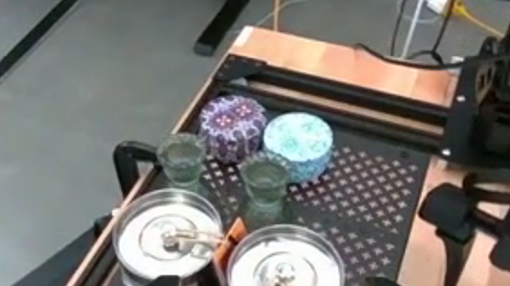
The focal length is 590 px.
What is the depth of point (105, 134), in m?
2.001
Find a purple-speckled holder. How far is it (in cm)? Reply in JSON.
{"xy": [232, 120], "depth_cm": 54.4}
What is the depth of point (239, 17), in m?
2.468
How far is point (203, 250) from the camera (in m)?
0.391
